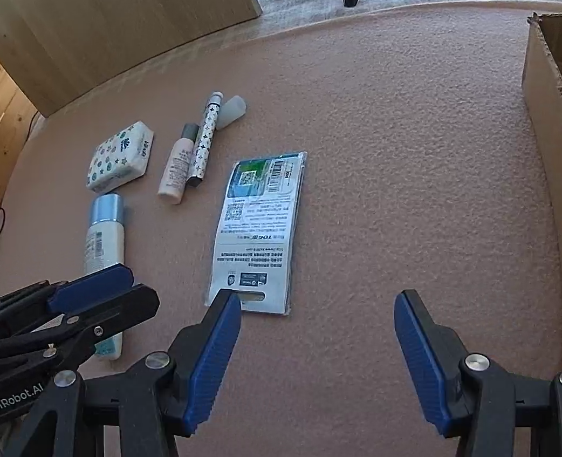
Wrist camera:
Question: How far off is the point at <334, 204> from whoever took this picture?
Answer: 205 millimeters.

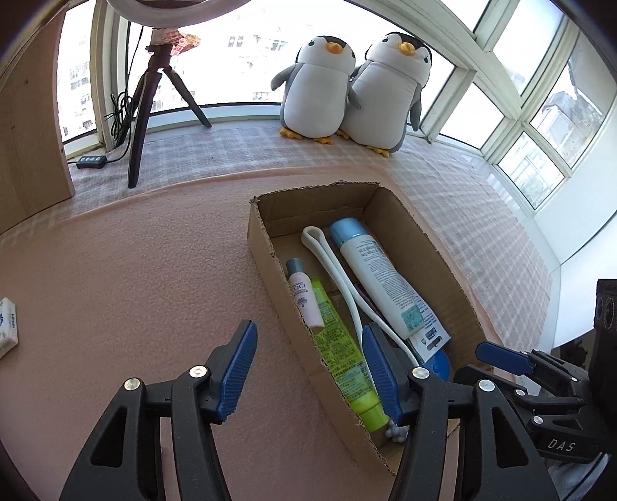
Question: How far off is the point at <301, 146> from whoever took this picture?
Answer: 395 millimeters.

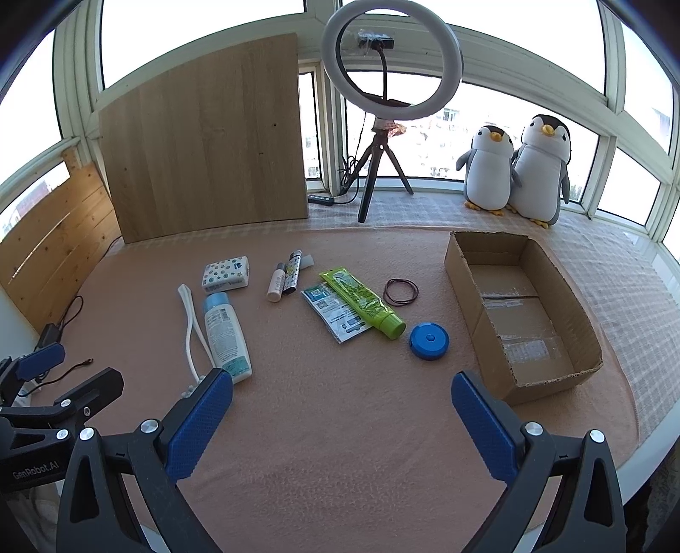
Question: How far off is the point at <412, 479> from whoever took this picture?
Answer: 205 millimeters.

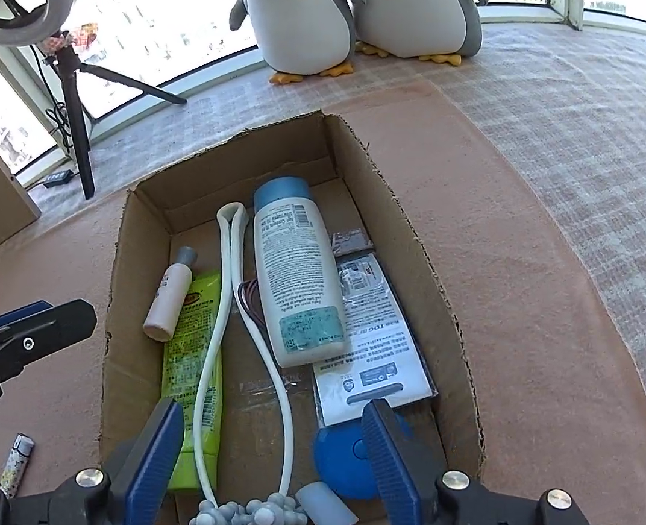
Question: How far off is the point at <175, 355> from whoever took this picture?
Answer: 216 millimeters.

